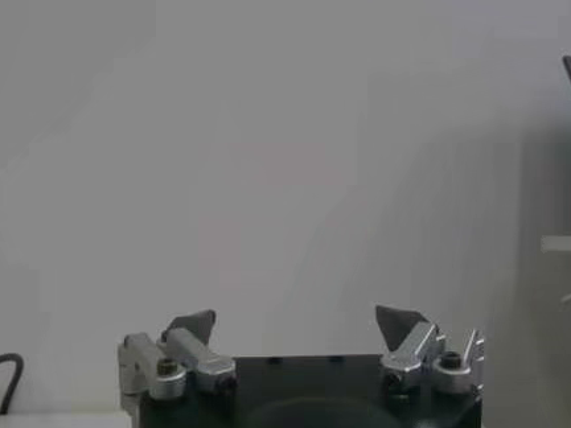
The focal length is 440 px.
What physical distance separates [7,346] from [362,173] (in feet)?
1.463

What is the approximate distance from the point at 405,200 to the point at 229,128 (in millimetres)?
241

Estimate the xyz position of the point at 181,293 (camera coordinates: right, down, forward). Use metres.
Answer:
(-0.118, 0.091, 0.493)

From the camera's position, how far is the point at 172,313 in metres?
0.490

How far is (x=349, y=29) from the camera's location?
55.7 cm

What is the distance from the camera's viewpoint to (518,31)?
62.4cm

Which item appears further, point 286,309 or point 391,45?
point 391,45

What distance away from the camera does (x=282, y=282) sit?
0.521 metres

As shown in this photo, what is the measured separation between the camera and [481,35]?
607 mm

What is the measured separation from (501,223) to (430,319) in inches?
6.66

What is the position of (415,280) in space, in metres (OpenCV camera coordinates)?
(0.169, 0.087, 0.564)

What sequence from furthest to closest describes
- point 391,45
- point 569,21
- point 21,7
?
point 569,21, point 391,45, point 21,7

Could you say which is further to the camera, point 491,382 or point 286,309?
point 491,382

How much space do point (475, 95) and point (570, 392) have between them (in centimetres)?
44.7

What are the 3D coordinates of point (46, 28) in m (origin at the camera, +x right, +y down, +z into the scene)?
(-0.260, -0.202, 0.474)

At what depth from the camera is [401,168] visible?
56.7 centimetres

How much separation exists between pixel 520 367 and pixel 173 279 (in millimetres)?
486

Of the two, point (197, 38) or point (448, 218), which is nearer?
point (197, 38)

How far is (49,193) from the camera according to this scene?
467 millimetres

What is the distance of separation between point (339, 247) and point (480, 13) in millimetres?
386

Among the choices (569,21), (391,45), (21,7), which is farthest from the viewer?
(569,21)

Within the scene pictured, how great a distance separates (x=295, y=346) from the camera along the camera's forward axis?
52.2 cm

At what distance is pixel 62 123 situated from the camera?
1.552 feet
